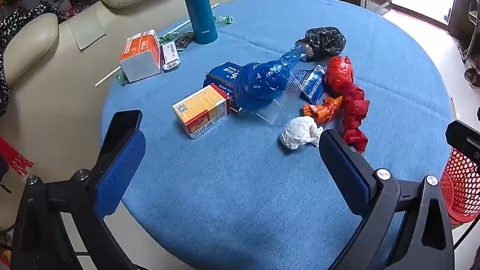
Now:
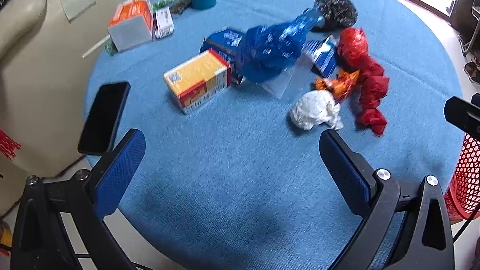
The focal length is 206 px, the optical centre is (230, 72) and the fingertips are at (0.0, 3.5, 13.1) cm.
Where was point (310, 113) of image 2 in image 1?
[295, 135]
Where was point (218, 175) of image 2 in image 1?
[220, 189]
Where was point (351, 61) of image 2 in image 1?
[336, 87]
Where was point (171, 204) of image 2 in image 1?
[181, 213]
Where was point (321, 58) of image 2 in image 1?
[309, 86]
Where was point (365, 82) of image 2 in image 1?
[346, 106]
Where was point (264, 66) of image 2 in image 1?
[256, 98]
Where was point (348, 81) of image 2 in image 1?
[332, 106]
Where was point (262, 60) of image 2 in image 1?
[253, 93]
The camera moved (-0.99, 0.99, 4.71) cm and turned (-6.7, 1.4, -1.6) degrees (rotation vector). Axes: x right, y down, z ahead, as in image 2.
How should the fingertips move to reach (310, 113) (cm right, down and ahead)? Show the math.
Match in image 1: (295, 135)
Lens distortion: small
Without the rotation = (295, 135) rotated by (6.7, -1.4, 1.6) degrees = (286, 111)
Parallax in x = 286 - 310 = -24 px
Pixels from centre = 286 - 230 = 56 px
Depth = (focal length × move right - pixels from centre × move ahead) / parallax = (206 × (-0.99) - 56 × 4.71) / (-24) = (-203.94 - 263.76) / (-24) = -467.7 / (-24) = 19.5 cm
Right of the camera ≈ 8.1 cm
Down from the camera ≈ 4.1 cm
Offset = (right, down, depth) - fingertips = (8.1, 4.1, 19.5) - (0.0, 3.5, 13.1) = (8.1, 0.6, 6.4) cm
If I closed now, would that point be between the fingertips? no
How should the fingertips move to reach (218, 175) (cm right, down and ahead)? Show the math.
Match in image 1: (220, 189)
Lens distortion: too large to triangulate
Depth ≈ 19.9 cm
Right of the camera ≈ -1.3 cm
Down from the camera ≈ 10.9 cm
Offset = (right, down, depth) - fingertips = (-1.3, 10.9, 19.9) - (0.0, 3.5, 13.1) = (-1.3, 7.4, 6.8) cm
If I closed now, would that point be between the fingertips? no
